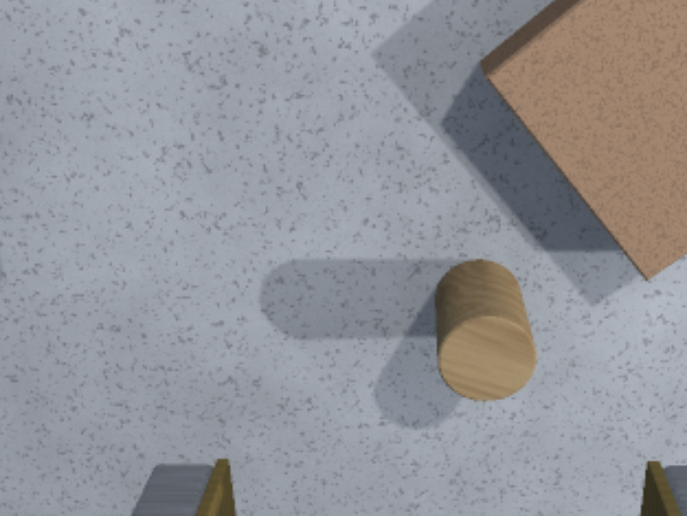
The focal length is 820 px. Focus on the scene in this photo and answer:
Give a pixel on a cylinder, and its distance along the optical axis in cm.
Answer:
[483,332], 21.9 cm

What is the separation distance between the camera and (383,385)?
27.3cm

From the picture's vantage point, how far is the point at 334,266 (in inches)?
10.10

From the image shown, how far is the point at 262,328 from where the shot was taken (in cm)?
26.8

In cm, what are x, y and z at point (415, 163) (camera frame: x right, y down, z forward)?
(2.2, -2.8, 24.0)

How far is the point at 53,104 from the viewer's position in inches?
9.54

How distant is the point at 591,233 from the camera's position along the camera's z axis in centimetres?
24.5

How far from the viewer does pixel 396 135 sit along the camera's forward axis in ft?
0.779

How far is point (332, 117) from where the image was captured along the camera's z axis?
0.237m

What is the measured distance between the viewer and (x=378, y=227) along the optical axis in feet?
0.820
